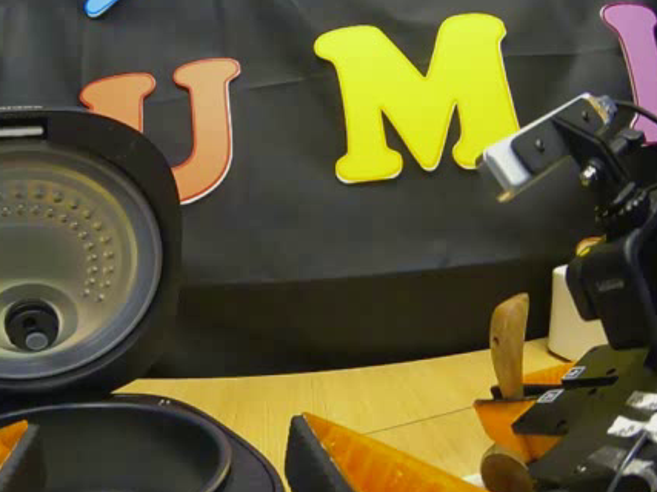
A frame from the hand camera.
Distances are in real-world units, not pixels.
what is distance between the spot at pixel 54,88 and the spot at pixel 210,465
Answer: It comes to 82.4 centimetres.
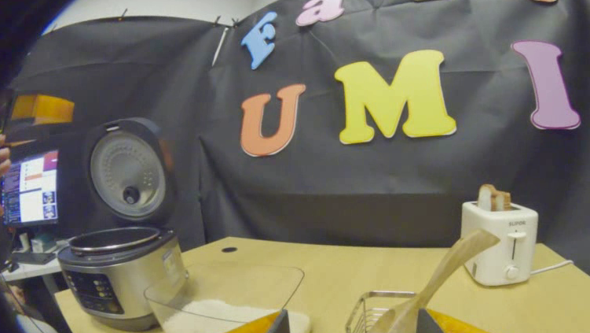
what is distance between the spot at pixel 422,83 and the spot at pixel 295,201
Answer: It comes to 60.3 centimetres.
